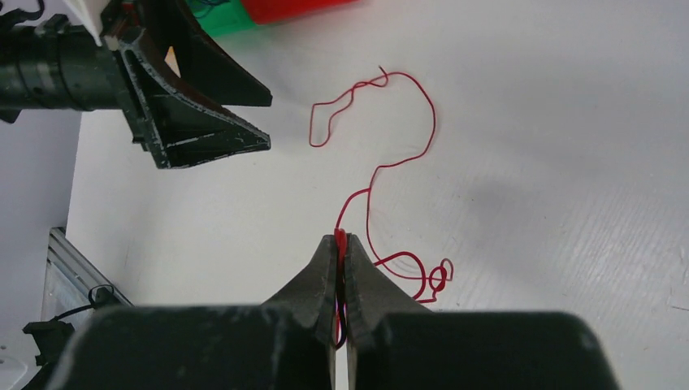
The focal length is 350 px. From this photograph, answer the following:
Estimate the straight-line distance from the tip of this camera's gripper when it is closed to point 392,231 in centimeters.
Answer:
18.4

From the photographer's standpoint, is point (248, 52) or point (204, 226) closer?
point (248, 52)

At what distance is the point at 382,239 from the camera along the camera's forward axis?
13.13 inches

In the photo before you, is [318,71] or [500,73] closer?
[500,73]

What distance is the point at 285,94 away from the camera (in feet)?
1.252

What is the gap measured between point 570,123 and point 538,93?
0.108 feet

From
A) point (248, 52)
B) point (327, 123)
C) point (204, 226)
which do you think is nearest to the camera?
point (327, 123)

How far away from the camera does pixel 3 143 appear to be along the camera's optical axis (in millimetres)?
580

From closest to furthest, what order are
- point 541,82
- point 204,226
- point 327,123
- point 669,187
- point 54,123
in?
point 669,187, point 541,82, point 327,123, point 204,226, point 54,123

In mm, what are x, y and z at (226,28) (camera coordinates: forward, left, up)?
(375, 128, 182)

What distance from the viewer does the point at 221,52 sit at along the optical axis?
291 millimetres

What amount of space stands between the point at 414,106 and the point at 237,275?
0.290m

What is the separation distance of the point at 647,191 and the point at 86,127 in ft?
2.491

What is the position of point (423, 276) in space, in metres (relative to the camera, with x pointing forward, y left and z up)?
(0.315, -0.071, -0.070)

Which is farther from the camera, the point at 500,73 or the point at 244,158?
the point at 244,158

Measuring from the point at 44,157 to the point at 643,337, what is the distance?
0.866 m

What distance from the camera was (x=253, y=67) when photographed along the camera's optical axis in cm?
40.4

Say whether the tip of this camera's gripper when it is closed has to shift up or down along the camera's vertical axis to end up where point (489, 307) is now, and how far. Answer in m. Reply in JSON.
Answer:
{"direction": "down", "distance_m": 0.072}

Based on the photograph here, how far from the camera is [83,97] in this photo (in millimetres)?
238

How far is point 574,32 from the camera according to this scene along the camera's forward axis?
250 mm

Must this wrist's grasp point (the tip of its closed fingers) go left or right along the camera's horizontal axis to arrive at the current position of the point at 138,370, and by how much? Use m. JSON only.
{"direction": "left", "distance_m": 0.016}

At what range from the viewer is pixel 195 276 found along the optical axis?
475 millimetres

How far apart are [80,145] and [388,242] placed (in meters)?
0.602

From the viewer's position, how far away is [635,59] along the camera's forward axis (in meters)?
0.234

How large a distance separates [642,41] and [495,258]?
0.180 m

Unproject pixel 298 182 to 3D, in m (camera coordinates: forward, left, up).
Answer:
(0.379, 0.050, 0.017)

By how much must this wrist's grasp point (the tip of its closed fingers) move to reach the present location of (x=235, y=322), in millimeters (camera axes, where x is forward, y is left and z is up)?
(-117, 9, 6)
